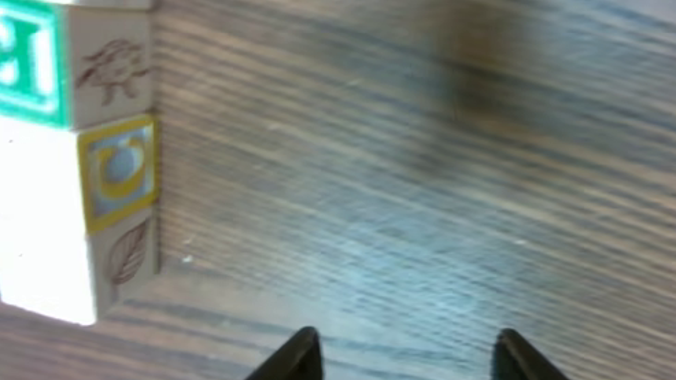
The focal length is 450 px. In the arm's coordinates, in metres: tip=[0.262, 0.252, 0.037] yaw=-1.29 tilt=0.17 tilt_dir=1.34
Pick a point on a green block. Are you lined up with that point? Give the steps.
Green block: at (19, 76)
Where the gripper would land: (426, 255)
Gap right in the picture ≈ -0.096 m
Gap up in the picture ≈ 0.055 m
Picture right, in the arm's axes = (cos(yaw), sin(yaw)) = (cos(-1.29), sin(-1.29)) = (0.277, -0.961)
Picture up, in the arm's axes = (-sin(yaw), cos(yaw)) = (0.961, 0.277)
Move = gap right × picture right + gap up × picture up = -0.096 × (0.277, -0.961) + 0.055 × (0.961, 0.277) = (0.026, 0.107) m
New position = tip + move = (0.262, 0.252) + (0.026, 0.107) = (0.288, 0.359) m
Length of the move = √(0.026² + 0.107²) = 0.110 m
Lined up (within 0.02 m)? 0.110 ≥ 0.02, so no
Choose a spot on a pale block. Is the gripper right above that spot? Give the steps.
Pale block: at (69, 273)
Where the gripper would land: (426, 255)
Gap right in the picture ≈ -0.098 m
Gap up in the picture ≈ 0.000 m
Picture right, in the arm's axes = (cos(yaw), sin(yaw)) = (cos(-1.29), sin(-1.29)) = (0.277, -0.961)
Picture up, in the arm's axes = (-sin(yaw), cos(yaw)) = (0.961, 0.277)
Move = gap right × picture right + gap up × picture up = -0.098 × (0.277, -0.961) + 0.000 × (0.961, 0.277) = (-0.027, 0.094) m
New position = tip + move = (0.262, 0.252) + (-0.027, 0.094) = (0.235, 0.346) m
Length of the move = √((-0.027)² + 0.094²) = 0.098 m
Lined up (within 0.02 m)? 0.098 ≥ 0.02, so no
